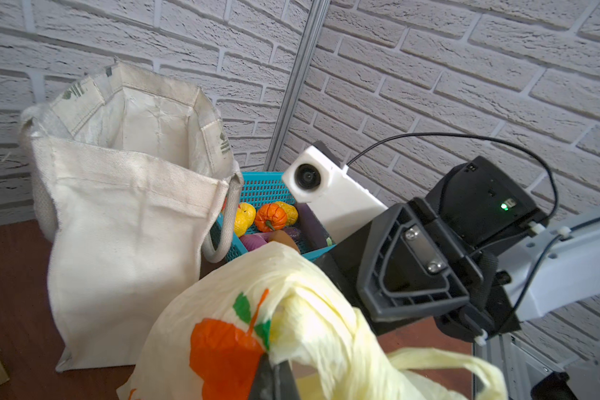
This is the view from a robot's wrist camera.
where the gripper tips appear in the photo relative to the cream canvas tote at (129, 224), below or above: below
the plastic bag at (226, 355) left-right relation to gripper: left
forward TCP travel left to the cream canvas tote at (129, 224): 0.128 m
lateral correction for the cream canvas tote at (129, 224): 0.123 m left
